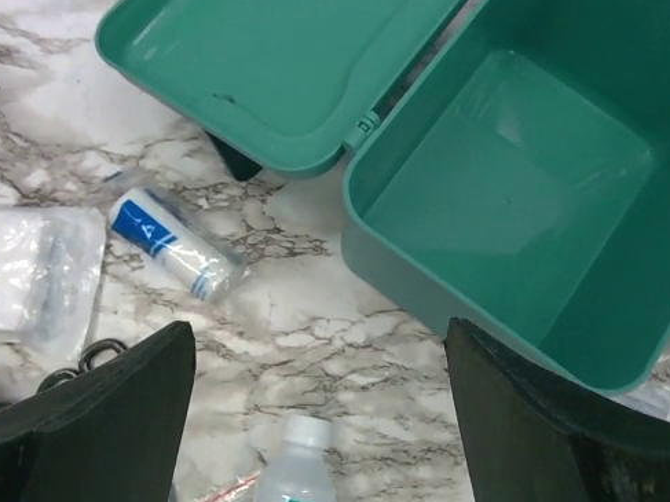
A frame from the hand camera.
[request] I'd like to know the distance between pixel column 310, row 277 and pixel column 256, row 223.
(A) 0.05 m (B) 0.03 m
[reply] (A) 0.05 m
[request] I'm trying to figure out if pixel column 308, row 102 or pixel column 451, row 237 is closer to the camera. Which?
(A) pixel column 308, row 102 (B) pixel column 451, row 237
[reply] (A) pixel column 308, row 102
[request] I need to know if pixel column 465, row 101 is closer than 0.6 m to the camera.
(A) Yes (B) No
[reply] (A) Yes
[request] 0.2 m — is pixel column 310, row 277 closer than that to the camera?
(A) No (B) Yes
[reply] (A) No
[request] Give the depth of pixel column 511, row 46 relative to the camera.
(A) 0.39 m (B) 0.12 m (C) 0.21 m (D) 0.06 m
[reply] (A) 0.39 m
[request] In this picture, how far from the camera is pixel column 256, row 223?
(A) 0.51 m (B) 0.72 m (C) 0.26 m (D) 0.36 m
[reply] (D) 0.36 m
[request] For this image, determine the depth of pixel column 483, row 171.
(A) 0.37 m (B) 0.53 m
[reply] (A) 0.37 m
